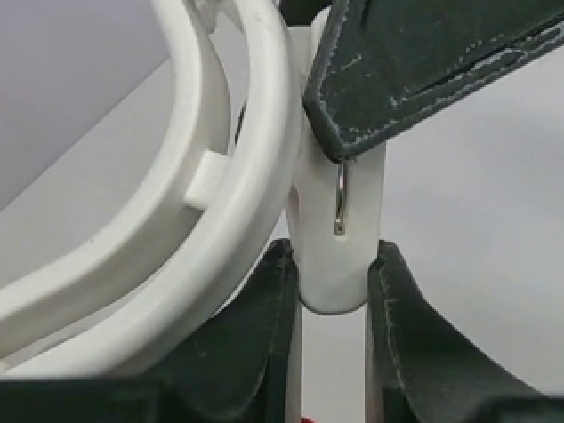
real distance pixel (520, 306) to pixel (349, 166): 41.3cm
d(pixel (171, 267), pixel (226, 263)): 0.7cm
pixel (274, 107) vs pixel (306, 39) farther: Pixel (306, 39)
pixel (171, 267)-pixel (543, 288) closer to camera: Pixel (171, 267)
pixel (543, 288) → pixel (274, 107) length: 44.4cm
